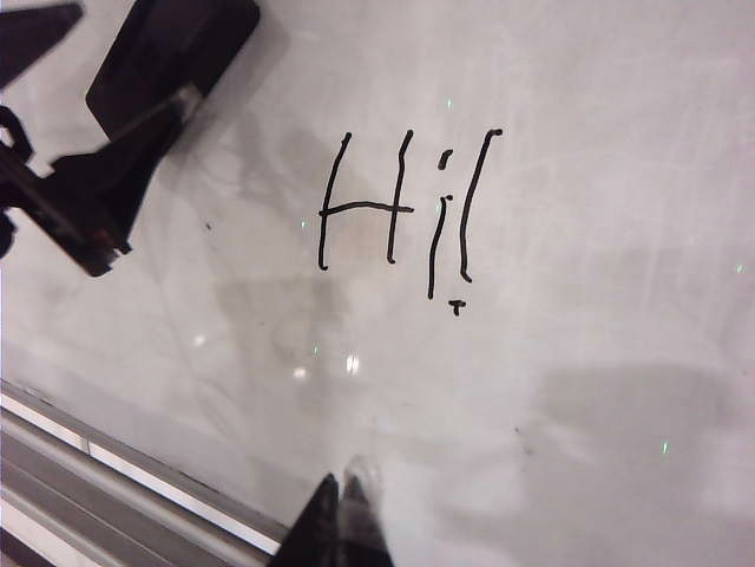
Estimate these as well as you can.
Q: Is the spot located at <178, 53> located at the right of the gripper, in this picture? True or false?
A: False.
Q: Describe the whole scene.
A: A pale, shiny board with a metal-looking frame along its lower left has a short greeting, "Hi!", written on it in black. Dark gripper tips poke in from the bottom edge, and a black mechanical part and a dark blocky object are at the upper left. Shadows and small bright reflections show on the board.
Q: How far ahead along the tool axis is the whiteboard located at <589, 354> from the TCP? Roughly is fine. Don't use digits.
A: One hundred forty millimetres.
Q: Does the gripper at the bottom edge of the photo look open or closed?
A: Closed, or nearly closed
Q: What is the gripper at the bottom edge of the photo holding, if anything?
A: Nothing that can be seen
Q: Would the hand remain short of the spot located at <178, 53> following a 200 millimetres forward move along its axis? True or false?
A: True.
